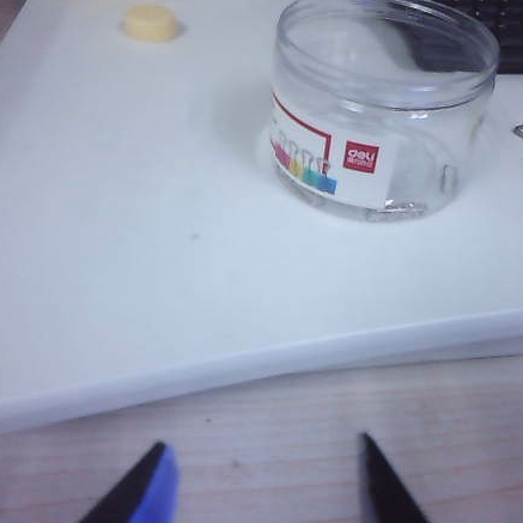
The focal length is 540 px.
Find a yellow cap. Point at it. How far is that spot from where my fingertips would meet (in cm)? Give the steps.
Where the fingertips would meet: at (265, 455), depth ≈ 9.5 cm
Yellow cap: at (150, 23), depth ≈ 35.3 cm
Forward = object depth − fingertip depth = 35.3 − 9.5 = 25.8 cm
Right of the fingertips ≈ -10.0 cm
Down from the fingertips ≈ -17.6 cm
Distance = √(forward² + right² + down²) = √(25.8² + (-10.0)² + (-17.6)²) = 32.8 cm
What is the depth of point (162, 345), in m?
0.19
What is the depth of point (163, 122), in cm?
28.7
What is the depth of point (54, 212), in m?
0.23
